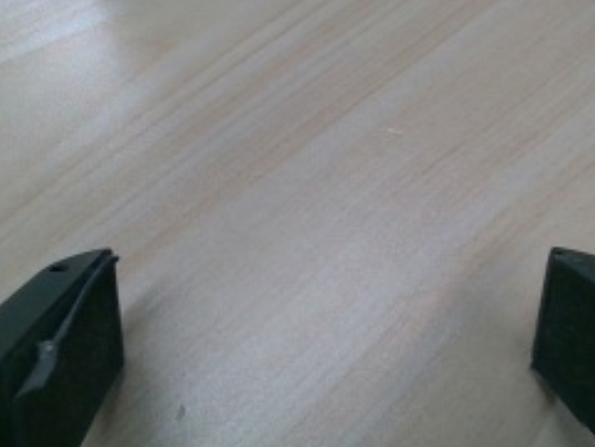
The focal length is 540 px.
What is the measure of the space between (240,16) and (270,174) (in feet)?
0.180

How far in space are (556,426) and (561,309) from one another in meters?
0.031

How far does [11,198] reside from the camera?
0.401ft

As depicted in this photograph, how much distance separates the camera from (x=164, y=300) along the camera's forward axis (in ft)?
0.370

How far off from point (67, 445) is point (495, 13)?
0.155m

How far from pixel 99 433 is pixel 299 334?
0.043 metres

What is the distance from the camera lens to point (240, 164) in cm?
13.0

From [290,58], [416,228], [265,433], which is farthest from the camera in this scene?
[290,58]

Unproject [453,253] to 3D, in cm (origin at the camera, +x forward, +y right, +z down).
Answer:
(12.1, 3.5, 0.7)

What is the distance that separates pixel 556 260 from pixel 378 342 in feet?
0.127

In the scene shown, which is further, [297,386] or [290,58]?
[290,58]

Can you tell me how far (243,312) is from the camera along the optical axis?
112 mm

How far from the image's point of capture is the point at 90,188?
0.409ft

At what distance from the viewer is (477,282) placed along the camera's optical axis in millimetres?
118

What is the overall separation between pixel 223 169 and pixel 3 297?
5.6cm

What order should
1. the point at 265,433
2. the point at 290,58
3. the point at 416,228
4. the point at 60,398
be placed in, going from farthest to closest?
the point at 290,58 > the point at 416,228 > the point at 265,433 > the point at 60,398

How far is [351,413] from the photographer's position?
103mm

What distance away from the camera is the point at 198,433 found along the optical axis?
0.100 metres

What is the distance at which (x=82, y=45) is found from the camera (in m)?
0.147

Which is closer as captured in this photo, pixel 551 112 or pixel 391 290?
pixel 391 290

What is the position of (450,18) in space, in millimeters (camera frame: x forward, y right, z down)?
(158, 44, -59)

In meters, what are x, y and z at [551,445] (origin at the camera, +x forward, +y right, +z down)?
(0.102, 0.048, 0.042)

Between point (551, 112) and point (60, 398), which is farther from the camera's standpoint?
point (551, 112)
